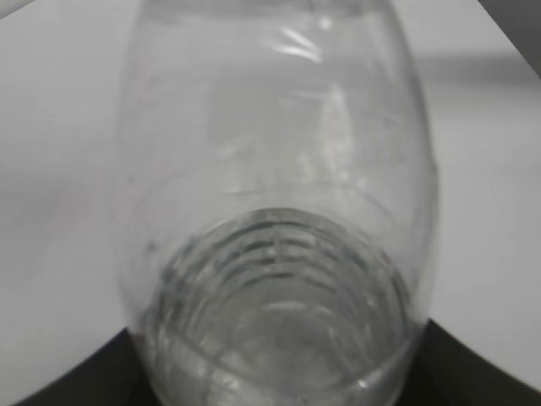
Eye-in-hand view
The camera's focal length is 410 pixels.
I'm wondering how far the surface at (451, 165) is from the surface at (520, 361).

About 12.4 cm

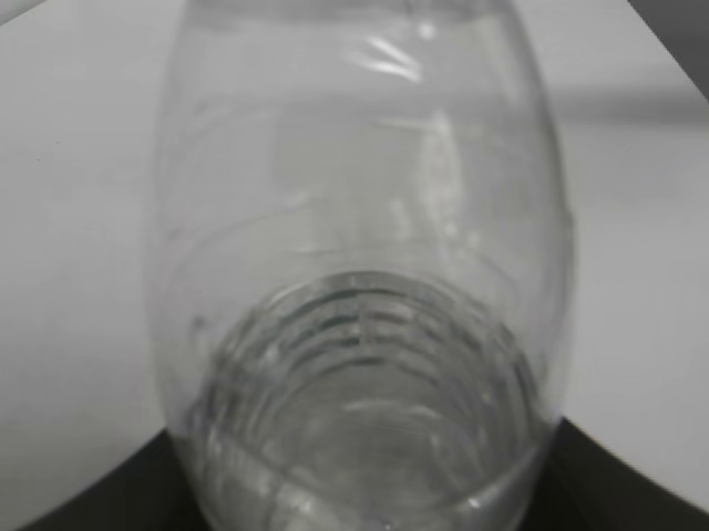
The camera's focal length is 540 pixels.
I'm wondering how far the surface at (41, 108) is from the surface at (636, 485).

About 37.7 cm

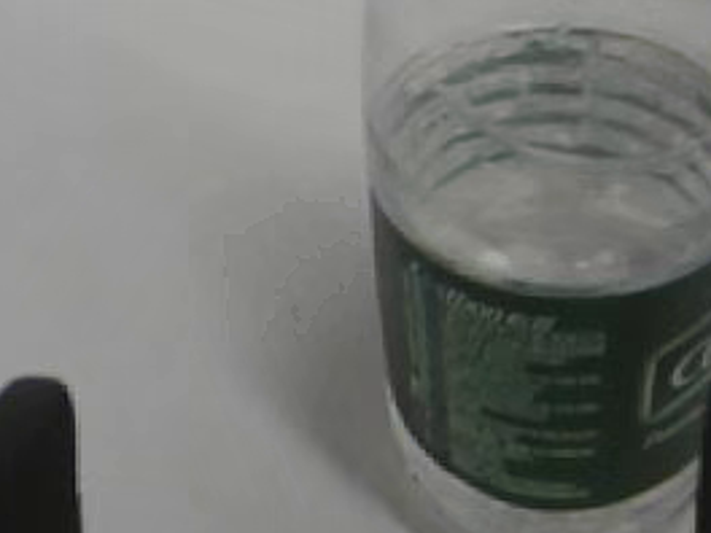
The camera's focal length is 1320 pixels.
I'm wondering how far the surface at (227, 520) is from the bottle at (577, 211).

About 9.2 cm

